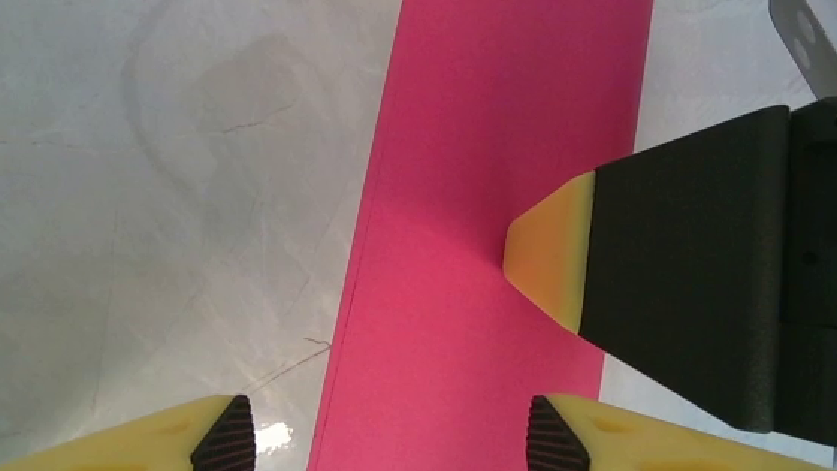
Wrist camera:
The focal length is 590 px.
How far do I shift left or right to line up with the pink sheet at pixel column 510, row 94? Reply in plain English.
Seen from the wrist camera, the pink sheet at pixel column 510, row 94 is offset from the fingertips by 0.037 m right.
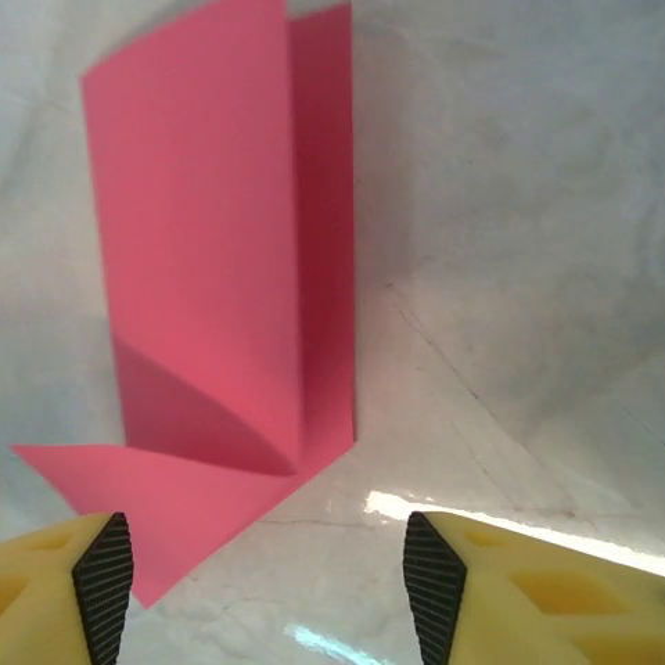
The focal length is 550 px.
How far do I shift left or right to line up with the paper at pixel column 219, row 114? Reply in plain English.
Seen from the wrist camera, the paper at pixel column 219, row 114 is offset from the fingertips by 0.012 m left.
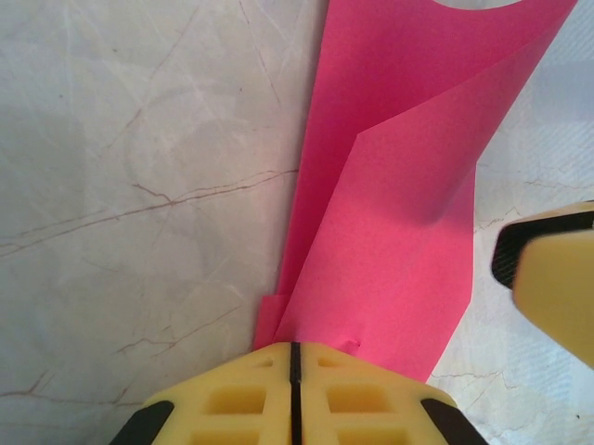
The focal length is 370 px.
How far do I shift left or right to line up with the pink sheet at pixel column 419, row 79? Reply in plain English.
Seen from the wrist camera, the pink sheet at pixel column 419, row 79 is offset from the fingertips by 0.035 m right.
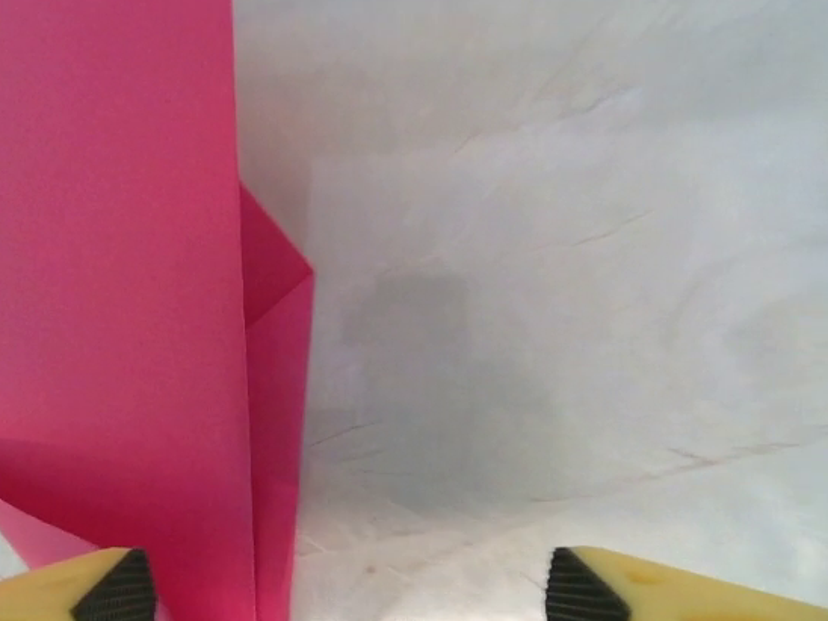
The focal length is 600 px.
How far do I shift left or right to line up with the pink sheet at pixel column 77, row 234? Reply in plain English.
Seen from the wrist camera, the pink sheet at pixel column 77, row 234 is offset from the fingertips by 0.061 m left.
